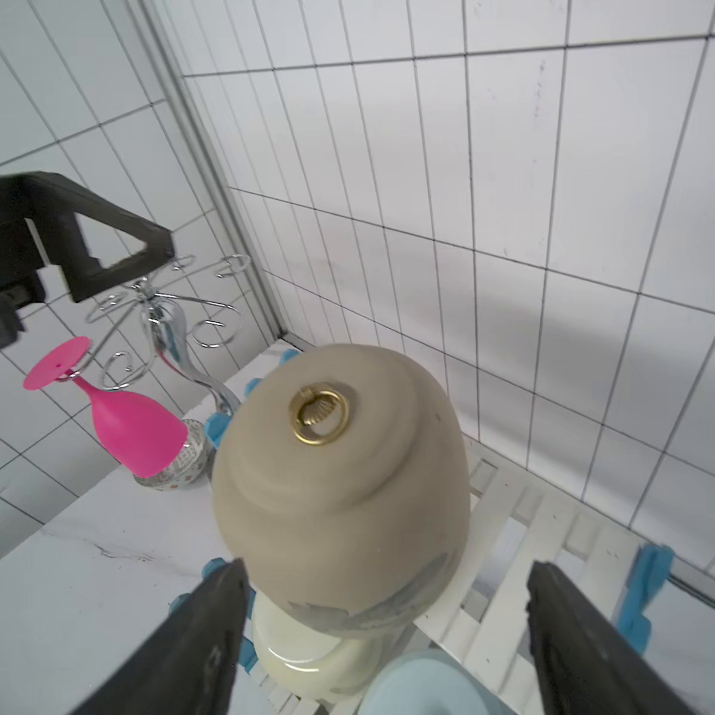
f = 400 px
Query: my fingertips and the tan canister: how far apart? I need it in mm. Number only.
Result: 66
